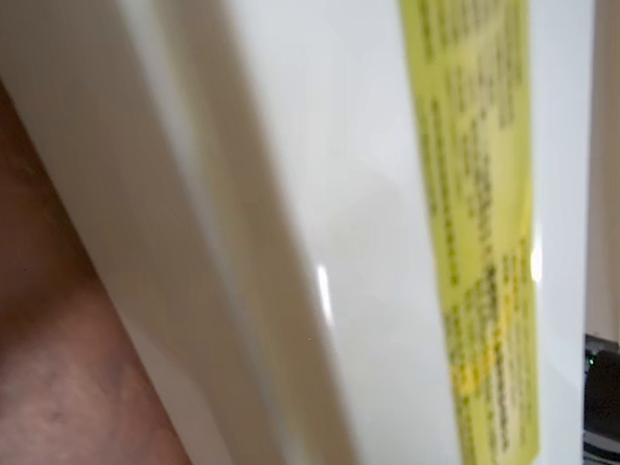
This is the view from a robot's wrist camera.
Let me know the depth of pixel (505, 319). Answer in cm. Its depth is about 9.2 centimeters.
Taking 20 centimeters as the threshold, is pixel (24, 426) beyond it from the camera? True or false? False.
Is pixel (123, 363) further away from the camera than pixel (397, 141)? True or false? True.
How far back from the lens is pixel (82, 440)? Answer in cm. Looks like 12.1 centimeters.
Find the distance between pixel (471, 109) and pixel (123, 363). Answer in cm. I'd say 10.5 centimeters.
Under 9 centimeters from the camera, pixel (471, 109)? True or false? True.
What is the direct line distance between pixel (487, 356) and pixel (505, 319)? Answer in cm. Just about 0.8 centimeters.
